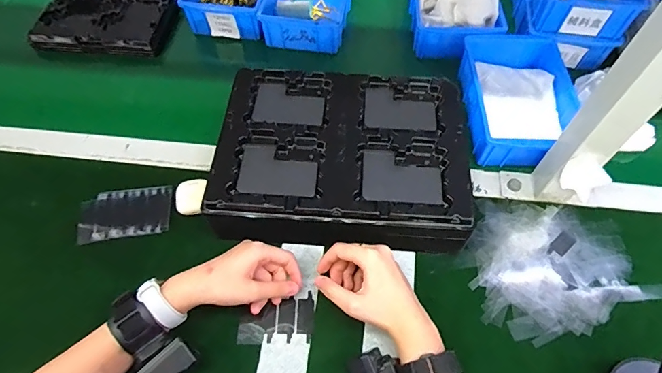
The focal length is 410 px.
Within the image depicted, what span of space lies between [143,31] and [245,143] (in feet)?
1.192

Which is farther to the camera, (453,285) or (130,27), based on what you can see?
(130,27)

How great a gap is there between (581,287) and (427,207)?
0.210m

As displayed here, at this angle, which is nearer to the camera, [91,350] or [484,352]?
[91,350]

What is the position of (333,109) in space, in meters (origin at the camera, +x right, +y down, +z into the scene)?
(0.003, -0.097, 0.518)

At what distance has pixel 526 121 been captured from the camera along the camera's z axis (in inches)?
23.10

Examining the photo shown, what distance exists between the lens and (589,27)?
1.967 feet

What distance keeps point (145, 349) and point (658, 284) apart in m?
0.568

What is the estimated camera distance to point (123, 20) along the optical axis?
71.1 cm

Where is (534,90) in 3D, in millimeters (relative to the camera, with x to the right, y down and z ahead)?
(302, -143, 608)

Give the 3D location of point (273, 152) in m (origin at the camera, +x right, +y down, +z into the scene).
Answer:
(-0.069, -0.040, 0.493)

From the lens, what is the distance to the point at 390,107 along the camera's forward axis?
0.524 meters

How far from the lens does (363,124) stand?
504 millimetres

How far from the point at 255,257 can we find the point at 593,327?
1.242 feet

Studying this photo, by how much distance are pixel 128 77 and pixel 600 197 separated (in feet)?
2.538

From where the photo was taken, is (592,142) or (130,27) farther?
(130,27)

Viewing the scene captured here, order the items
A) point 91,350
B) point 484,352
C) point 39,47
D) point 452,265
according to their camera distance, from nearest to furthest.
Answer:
point 91,350 < point 484,352 < point 452,265 < point 39,47

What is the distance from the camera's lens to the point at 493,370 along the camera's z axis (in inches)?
16.99

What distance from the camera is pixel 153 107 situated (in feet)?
2.650

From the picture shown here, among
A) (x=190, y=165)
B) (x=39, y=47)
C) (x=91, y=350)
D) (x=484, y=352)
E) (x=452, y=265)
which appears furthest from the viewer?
(x=39, y=47)

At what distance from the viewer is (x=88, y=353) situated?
0.394m

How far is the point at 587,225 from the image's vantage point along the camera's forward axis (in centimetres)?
51.7

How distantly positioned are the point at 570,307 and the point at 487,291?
0.301ft
